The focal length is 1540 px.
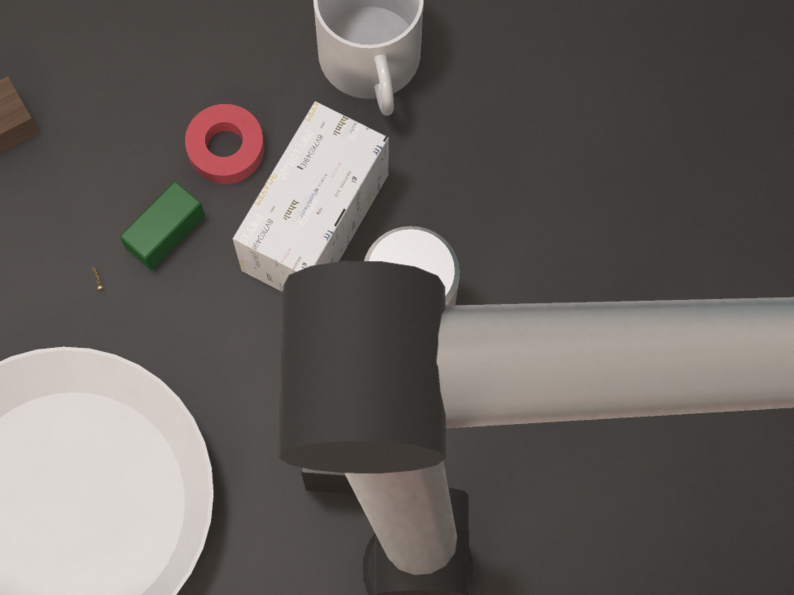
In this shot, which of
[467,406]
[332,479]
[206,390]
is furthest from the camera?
[206,390]

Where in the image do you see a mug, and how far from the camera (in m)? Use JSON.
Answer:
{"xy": [369, 61], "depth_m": 1.265}

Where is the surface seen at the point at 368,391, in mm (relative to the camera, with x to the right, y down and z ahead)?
(-11, 35, 574)

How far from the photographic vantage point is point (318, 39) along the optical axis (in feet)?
4.254

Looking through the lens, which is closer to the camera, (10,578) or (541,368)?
(541,368)

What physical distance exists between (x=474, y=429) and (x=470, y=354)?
2.145 ft

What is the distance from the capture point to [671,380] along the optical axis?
0.639 meters

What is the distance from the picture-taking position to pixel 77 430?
1242 millimetres

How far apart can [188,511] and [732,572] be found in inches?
16.99

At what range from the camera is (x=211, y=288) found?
1.282 metres

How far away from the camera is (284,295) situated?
615 mm

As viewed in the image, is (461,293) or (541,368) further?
(461,293)

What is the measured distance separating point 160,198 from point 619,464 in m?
0.433

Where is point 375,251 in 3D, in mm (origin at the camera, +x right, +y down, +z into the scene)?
(-16, -35, 1177)

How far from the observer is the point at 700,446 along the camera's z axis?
4.089 feet

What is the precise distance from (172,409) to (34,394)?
0.120 metres

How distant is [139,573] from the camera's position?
47.58 inches

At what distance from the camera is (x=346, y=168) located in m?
1.226
